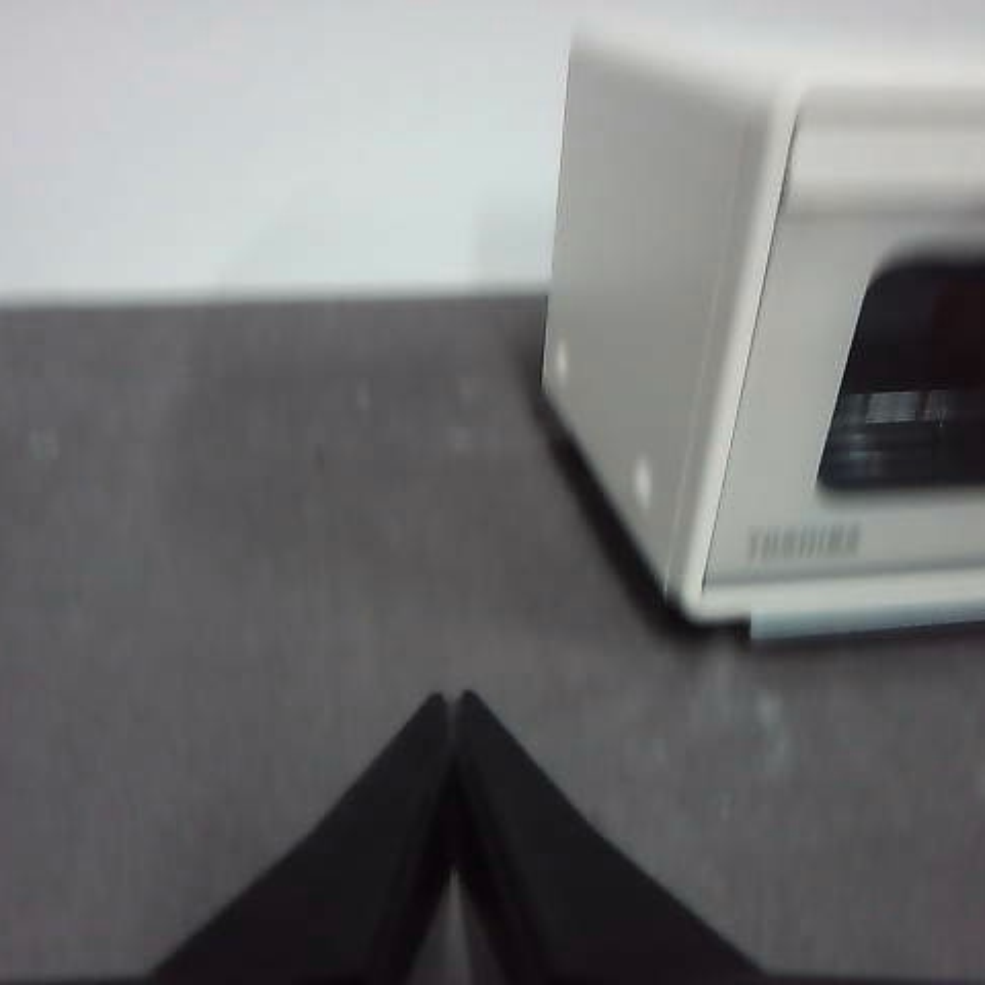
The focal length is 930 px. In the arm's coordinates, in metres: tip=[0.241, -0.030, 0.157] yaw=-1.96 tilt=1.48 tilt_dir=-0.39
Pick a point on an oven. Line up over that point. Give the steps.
Oven: pixel (747, 368)
Where the gripper would land: below the picture
Error right in the picture ≈ 0.088 m
Error up in the picture ≈ 0.173 m
Picture right, in the arm's axes = (cos(yaw), sin(yaw)) = (cos(-1.96), sin(-1.96)) = (-0.379, -0.925)
Picture up, in the arm's axes = (-sin(yaw), cos(yaw)) = (0.925, -0.379)
Move = error right × picture right + error up × picture up = 0.088 × (-0.379, -0.925) + 0.173 × (0.925, -0.379) = (0.127, -0.147) m
Target = tip + move = (0.241, -0.030) + (0.127, -0.147) = (0.368, -0.177) m
Distance to move = √(0.127² + (-0.147)²) = 0.194 m
Lined up already (within 0.02 m)? 0.194 ≥ 0.02, so no
